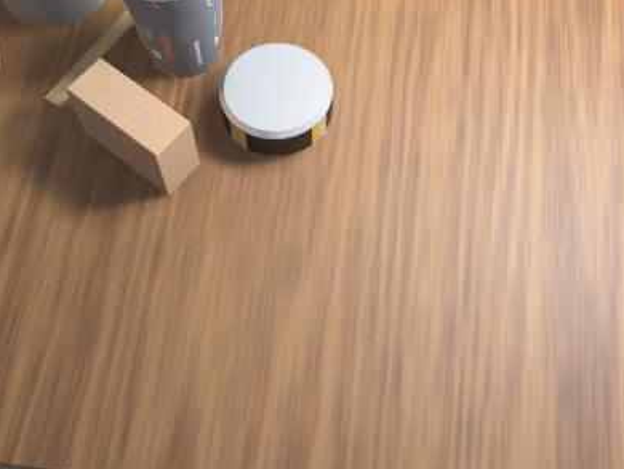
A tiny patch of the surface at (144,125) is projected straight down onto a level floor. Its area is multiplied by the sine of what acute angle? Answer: Roughly 90 deg
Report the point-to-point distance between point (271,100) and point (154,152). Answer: Roughly 3.9 in
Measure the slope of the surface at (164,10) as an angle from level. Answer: Roughly 85 deg
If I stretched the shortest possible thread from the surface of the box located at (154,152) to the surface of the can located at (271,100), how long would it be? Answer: Roughly 1.2 in
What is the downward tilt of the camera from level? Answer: Roughly 66 deg
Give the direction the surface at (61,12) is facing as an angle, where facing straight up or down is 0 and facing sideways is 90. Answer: Roughly 90 deg
